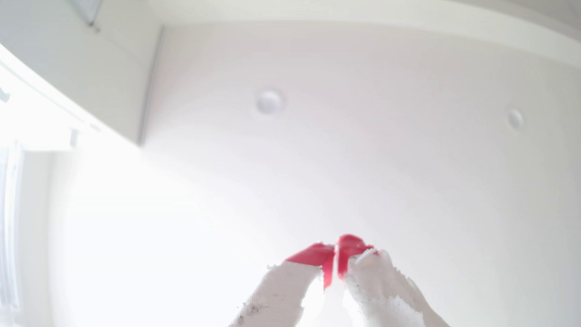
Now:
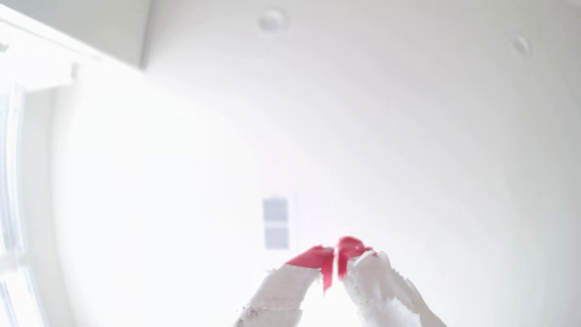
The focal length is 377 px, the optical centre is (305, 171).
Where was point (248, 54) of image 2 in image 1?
[244, 137]
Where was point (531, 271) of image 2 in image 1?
out of view
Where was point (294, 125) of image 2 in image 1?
[288, 209]
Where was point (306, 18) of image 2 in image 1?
[300, 101]
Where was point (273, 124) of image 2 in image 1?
[267, 208]
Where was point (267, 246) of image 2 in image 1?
out of view
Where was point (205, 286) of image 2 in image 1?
out of view
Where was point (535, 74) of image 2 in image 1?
[527, 144]
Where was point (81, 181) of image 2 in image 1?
[79, 248]
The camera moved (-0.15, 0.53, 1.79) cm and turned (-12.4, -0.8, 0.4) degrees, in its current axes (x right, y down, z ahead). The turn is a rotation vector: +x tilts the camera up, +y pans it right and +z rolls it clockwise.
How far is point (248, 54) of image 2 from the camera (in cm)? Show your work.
Match in image 1: (244, 137)
Lens distortion: too large to triangulate
Depth ≈ 74.9 cm
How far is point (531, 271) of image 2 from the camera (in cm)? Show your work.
Match in image 1: out of view, so can't triangulate
Depth ≈ 76.3 cm
